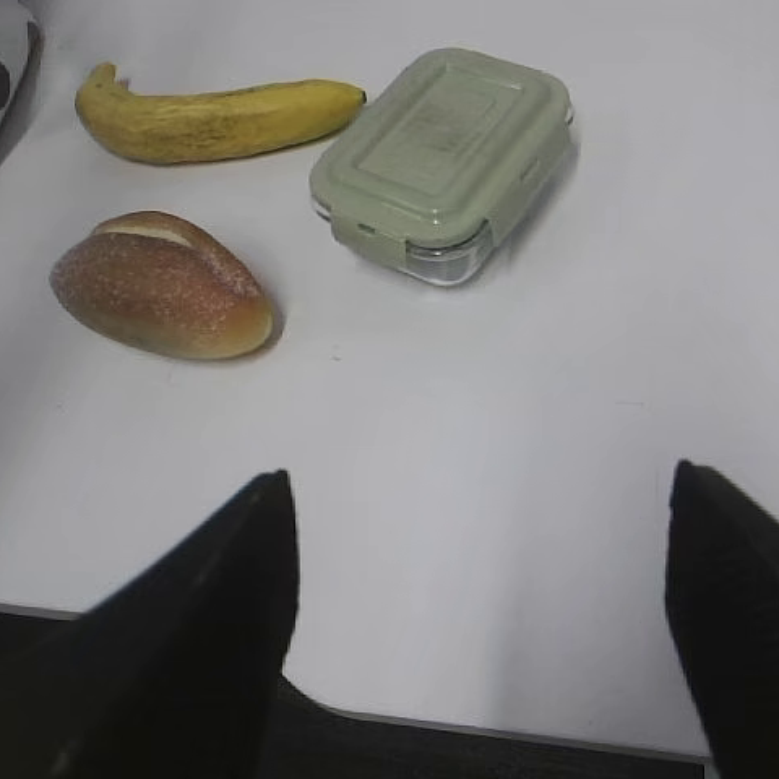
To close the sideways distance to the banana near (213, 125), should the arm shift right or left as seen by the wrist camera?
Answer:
left
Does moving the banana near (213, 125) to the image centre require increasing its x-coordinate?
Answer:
yes
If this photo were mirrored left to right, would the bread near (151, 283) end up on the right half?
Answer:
yes
